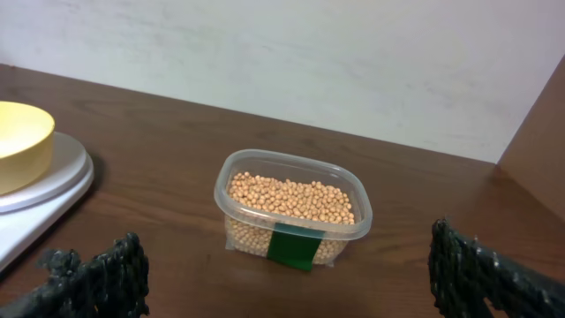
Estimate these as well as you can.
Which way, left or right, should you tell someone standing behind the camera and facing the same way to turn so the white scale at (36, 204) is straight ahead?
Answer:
Left.
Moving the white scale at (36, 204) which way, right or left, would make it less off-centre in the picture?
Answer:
Right.
